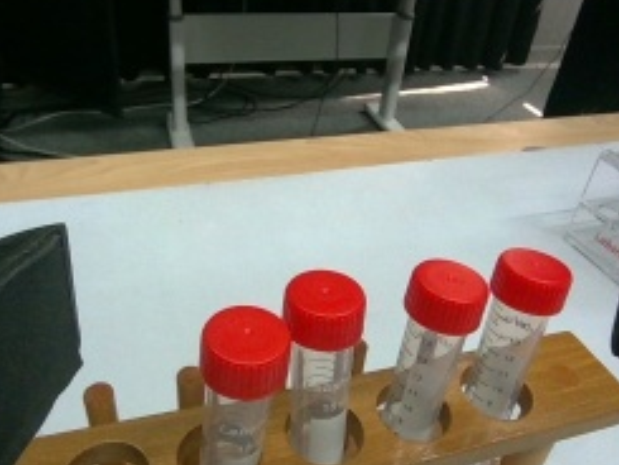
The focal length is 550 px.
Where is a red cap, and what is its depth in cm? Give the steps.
Location: (246, 332)
Opposite edges: (245, 307), (245, 398)
Apparent size = 398 - 307 = 91 px
Actual size ≈ 2.1 cm
Depth = focal length · actual size / apparent size = 550 · 2.1 / 91 = 12.7 cm
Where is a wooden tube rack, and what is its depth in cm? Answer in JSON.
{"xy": [577, 403], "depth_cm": 17.5}
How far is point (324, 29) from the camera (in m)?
1.783
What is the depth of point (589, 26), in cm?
141.0
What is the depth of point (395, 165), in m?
0.477
